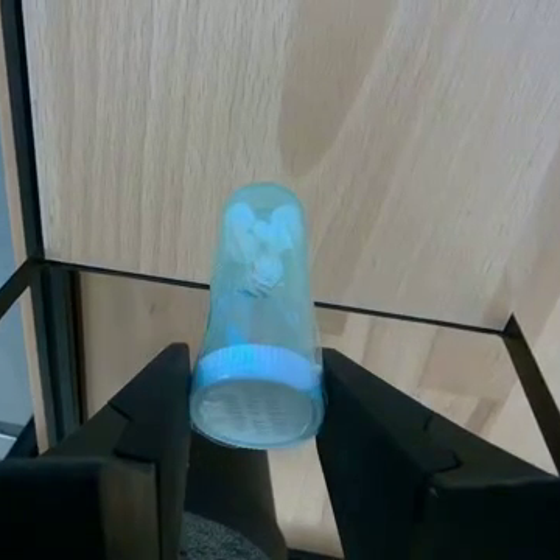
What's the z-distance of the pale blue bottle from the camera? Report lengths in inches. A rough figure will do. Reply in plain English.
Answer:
The camera is 4 inches from the pale blue bottle.
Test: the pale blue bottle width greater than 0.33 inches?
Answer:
Yes
